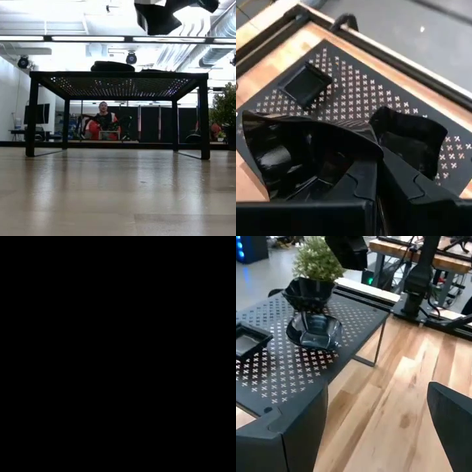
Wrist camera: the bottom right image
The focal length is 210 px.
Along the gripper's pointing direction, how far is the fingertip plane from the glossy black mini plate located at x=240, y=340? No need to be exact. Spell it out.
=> Twenty centimetres
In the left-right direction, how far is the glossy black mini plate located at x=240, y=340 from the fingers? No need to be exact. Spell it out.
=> Nineteen centimetres left
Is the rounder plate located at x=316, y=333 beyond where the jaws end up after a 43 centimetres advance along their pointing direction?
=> No
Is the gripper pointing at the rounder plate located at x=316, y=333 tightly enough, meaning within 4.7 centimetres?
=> No
